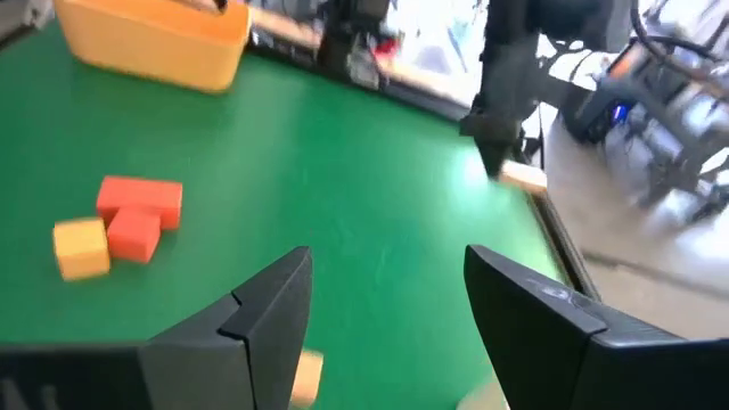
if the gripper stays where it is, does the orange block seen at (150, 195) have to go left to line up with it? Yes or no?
No

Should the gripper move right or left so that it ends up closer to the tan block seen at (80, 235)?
Left

